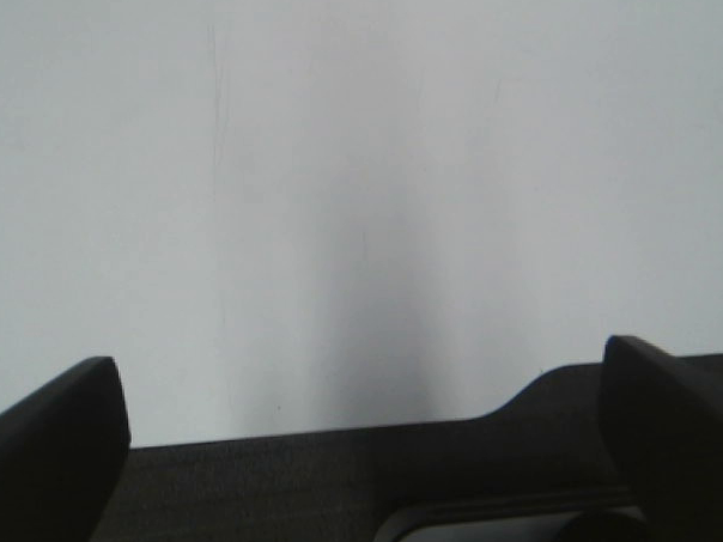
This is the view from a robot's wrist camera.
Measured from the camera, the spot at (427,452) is 38 cm away.
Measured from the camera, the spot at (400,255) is 34 cm away.
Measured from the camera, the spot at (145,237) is 34 cm away.
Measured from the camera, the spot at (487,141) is 36 cm away.
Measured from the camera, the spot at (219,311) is 33 cm away.
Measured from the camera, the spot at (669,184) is 36 cm away.
